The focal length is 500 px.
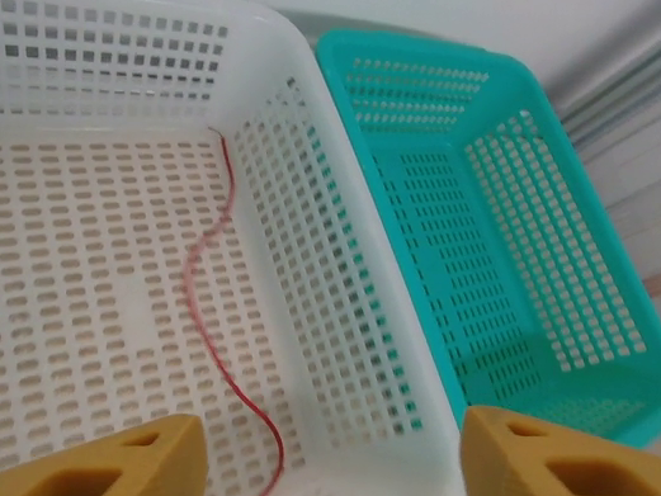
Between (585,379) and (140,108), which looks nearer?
(140,108)

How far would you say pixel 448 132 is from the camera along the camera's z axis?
0.54 meters

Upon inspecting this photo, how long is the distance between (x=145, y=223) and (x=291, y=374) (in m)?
0.15

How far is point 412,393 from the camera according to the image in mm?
286

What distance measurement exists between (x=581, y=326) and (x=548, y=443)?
44.4 cm

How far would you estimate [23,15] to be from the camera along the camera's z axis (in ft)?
0.90

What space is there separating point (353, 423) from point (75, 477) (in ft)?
0.86

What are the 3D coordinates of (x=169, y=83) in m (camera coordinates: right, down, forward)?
(-0.115, -0.117, 0.350)

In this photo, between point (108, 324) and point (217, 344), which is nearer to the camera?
point (108, 324)

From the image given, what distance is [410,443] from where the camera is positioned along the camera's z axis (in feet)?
0.94

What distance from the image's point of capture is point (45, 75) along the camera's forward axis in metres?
0.30

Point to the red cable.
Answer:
(255, 407)

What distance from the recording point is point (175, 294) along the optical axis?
13.05 inches

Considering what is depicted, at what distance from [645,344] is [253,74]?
39.6 centimetres

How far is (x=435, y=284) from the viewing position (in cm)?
45.7

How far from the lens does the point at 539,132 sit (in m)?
0.49

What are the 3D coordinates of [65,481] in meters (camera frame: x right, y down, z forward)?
(-0.039, 0.034, 0.071)
